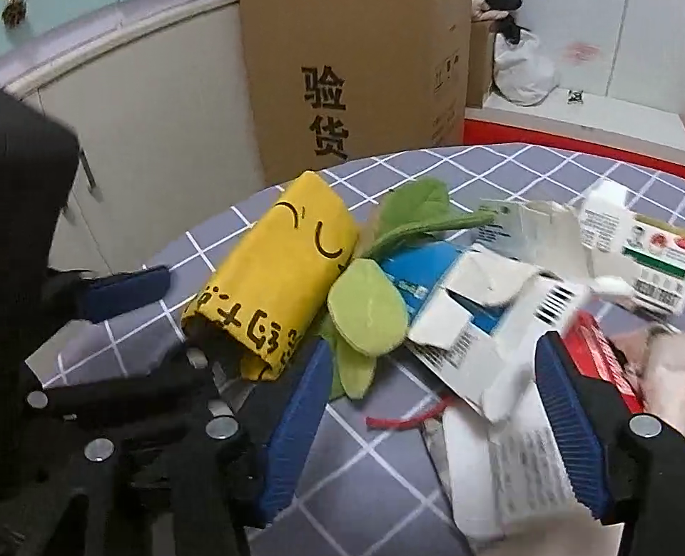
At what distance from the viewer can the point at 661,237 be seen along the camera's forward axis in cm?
18.1

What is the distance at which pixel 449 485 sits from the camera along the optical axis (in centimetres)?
14.5

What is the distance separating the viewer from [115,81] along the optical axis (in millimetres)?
672

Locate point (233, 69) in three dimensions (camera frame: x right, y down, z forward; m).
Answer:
(-0.269, -0.464, 0.914)

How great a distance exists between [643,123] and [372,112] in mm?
816

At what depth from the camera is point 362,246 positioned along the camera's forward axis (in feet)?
0.710

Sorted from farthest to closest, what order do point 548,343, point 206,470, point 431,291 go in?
point 431,291, point 548,343, point 206,470

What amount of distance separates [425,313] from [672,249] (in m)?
0.134

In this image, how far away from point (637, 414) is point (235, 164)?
42.14 inches

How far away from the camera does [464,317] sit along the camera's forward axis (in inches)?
6.38

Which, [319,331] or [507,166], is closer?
[319,331]

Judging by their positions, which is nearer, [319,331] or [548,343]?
[548,343]

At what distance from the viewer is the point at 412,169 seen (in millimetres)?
318

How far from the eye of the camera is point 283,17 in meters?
0.786

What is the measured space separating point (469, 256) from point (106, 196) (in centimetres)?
77.8

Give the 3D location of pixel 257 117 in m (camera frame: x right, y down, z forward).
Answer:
(-0.216, -0.378, 1.008)

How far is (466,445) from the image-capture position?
15.3cm

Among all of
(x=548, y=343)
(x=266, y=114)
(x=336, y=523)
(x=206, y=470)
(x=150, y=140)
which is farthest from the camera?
(x=266, y=114)

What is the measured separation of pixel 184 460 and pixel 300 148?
0.995 metres

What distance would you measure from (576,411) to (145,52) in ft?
2.888

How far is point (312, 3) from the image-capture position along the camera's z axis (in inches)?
29.04

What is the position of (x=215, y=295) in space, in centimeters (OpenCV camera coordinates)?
(-4.8, 0.7, 16.2)

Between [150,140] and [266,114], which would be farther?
[266,114]
